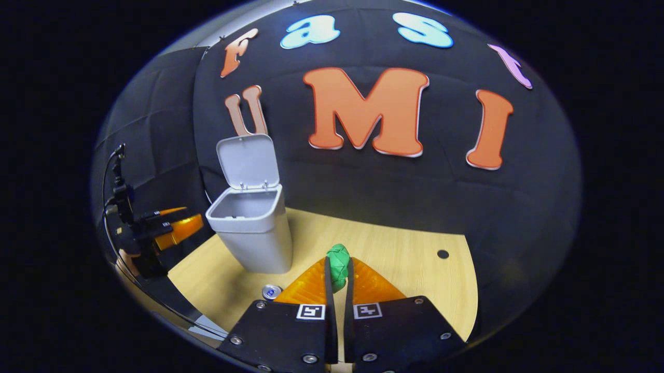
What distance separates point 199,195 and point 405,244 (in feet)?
3.774

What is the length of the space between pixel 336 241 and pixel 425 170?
455mm

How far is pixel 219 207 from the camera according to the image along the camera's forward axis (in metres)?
0.449

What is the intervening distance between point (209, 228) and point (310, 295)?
118.5 cm

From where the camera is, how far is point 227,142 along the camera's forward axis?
0.423 metres

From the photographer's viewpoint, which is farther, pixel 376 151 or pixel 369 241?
pixel 369 241

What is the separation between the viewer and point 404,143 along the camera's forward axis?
17.58 inches

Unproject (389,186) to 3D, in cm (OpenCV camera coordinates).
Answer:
(20.0, -2.4, 56.7)

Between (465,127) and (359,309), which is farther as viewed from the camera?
(465,127)

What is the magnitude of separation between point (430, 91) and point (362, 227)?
2.159ft

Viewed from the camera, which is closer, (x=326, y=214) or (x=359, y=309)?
(x=359, y=309)

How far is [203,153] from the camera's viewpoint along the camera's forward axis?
0.761 m

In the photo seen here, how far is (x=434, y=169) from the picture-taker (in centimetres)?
45.8

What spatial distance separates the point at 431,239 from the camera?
23.36 inches

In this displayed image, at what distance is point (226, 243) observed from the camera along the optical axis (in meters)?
0.379

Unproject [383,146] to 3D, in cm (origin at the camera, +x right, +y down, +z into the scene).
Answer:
(15.6, -16.2, 47.9)

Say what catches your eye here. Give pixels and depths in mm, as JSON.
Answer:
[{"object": "green crumpled paper", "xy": [339, 260], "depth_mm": 133}, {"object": "desk", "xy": [415, 269], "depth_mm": 469}, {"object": "open-lidded garbage bin", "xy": [254, 233], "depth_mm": 374}]

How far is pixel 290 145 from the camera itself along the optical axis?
1.960 ft
